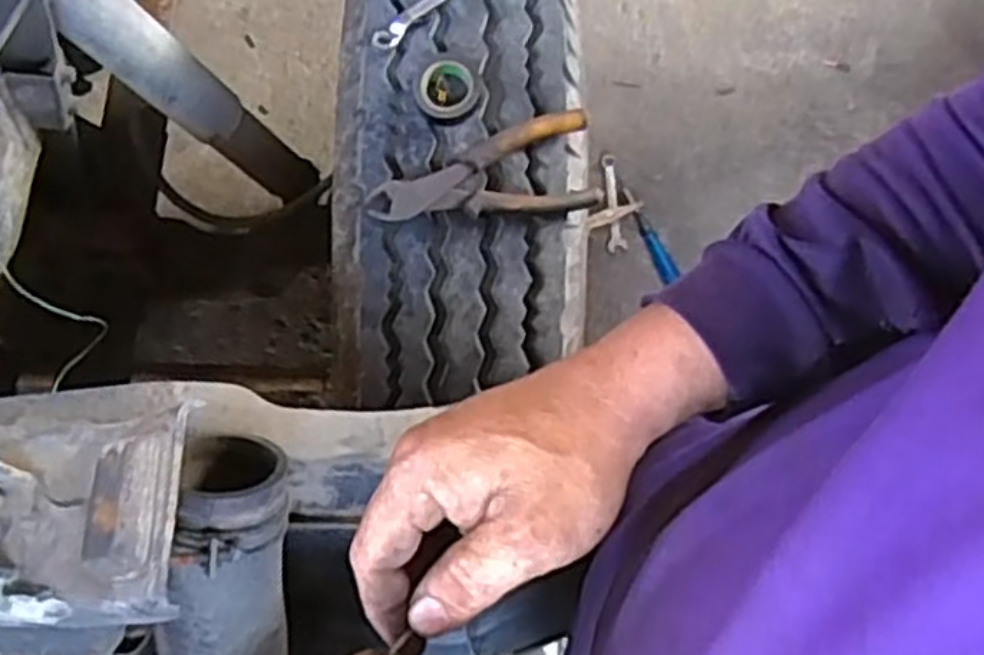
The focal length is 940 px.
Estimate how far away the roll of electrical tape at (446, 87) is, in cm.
69.7
